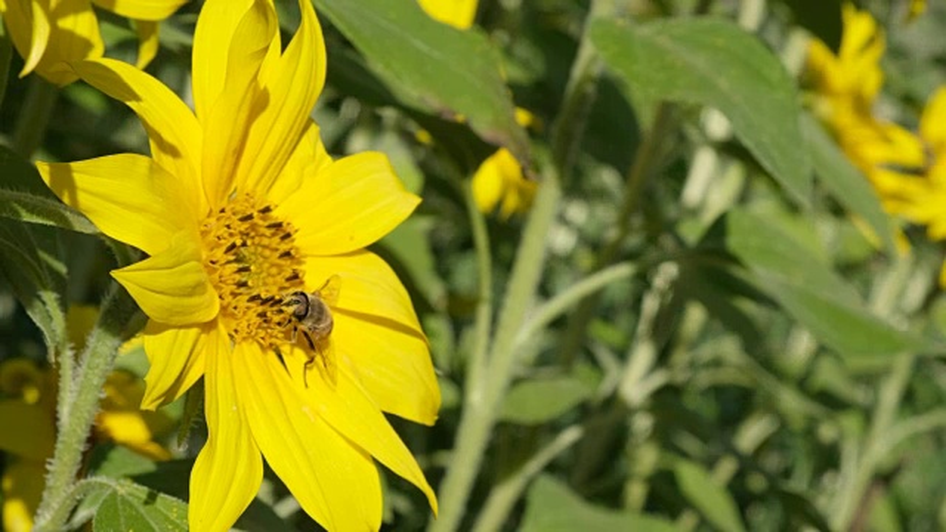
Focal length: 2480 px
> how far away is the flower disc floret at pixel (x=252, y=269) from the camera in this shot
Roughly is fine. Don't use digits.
three hundred ninety-four millimetres
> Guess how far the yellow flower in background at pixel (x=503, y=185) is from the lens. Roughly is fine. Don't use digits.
six hundred fifty-five millimetres
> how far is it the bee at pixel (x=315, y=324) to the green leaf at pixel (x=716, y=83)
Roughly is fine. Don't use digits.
ninety-three millimetres
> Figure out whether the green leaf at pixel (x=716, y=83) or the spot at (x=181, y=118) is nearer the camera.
the spot at (x=181, y=118)
